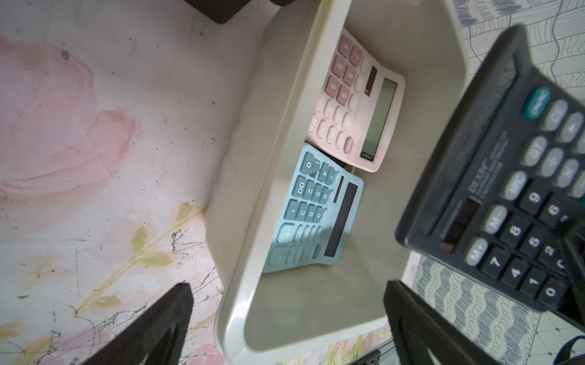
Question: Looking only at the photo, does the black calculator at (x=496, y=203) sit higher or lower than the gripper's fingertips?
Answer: The black calculator at (x=496, y=203) is higher in the photo.

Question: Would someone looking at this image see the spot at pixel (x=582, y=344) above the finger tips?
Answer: No.

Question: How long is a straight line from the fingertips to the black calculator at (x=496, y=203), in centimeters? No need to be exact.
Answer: The distance from the fingertips to the black calculator at (x=496, y=203) is 13 cm.

